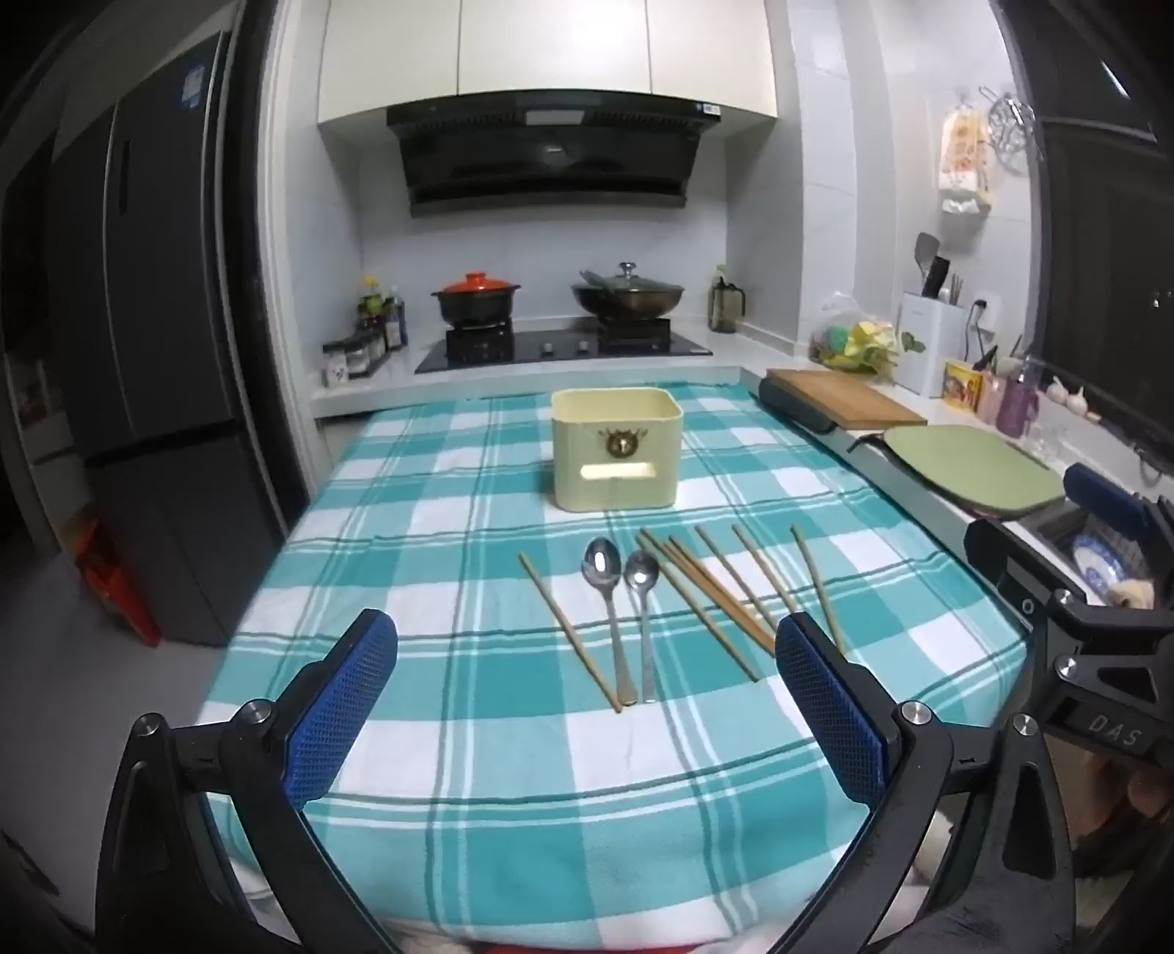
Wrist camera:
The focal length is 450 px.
> In the real world, how wide is the cream rounded-square ribbed plastic holder located at (x=617, y=439)? Round it.
Approximately 15 cm.
> Which is closer to the camera if you compare the metal spoon located at (x=601, y=561) and the teal-and-white checked cloth located at (x=491, y=803)?
The teal-and-white checked cloth.
> How much distance separates the camera from the cream rounded-square ribbed plastic holder located at (x=617, y=439)? Round it.
Approximately 53 cm.
